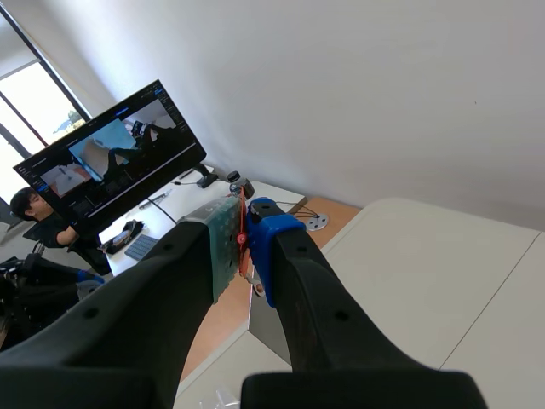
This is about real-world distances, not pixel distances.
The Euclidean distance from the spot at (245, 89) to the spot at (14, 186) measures 113.3 inches.
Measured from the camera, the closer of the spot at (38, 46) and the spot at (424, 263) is the spot at (424, 263).
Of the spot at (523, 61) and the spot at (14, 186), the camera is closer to the spot at (523, 61).
